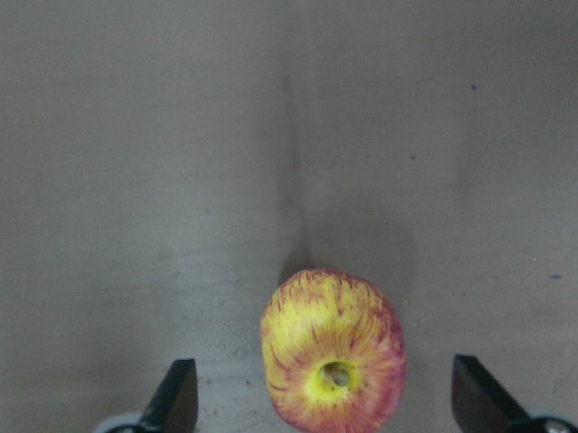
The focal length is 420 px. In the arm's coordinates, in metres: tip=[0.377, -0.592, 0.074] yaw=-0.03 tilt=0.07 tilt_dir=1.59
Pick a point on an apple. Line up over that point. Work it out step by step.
Apple: at (334, 347)
Going straight down, the gripper lands at: (320, 361)
Error right in the picture ≈ 0.006 m
Error up in the picture ≈ 0.006 m
Picture right, in the arm's axes = (cos(yaw), sin(yaw)) = (cos(-0.03), sin(-0.03)) = (1.000, -0.030)
Picture up, in the arm's axes = (-sin(yaw), cos(yaw)) = (0.030, 1.000)
Move = error right · picture right + error up · picture up = 0.006 · (1.000, -0.030) + 0.006 · (0.030, 1.000) = (0.006, 0.006) m
New position = tip + move = (0.377, -0.592) + (0.006, 0.006) = (0.383, -0.586) m
Distance to move = √(0.006² + 0.006²) = 0.008 m
Lined up before the move (within 0.02 m)? 0.008 < 0.02, so yes
